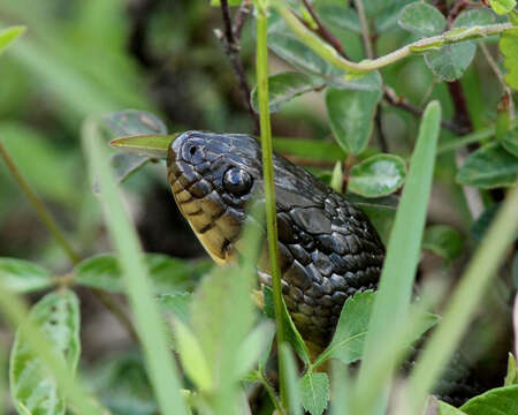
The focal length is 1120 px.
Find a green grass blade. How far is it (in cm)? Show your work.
Location: (403, 244)
Edge pixels: (366, 387), (437, 104)
Span in pixels = sqrt((437 - 366)^2 + (387 - 104)^2) = 292 px
Real span: about 6.5 cm
Distance = focal length * real span / span in pixels = 1120 * 6.5 / 292 = 24.9 cm
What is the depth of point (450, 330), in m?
0.22
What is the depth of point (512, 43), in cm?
31.7
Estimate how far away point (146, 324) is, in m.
0.23
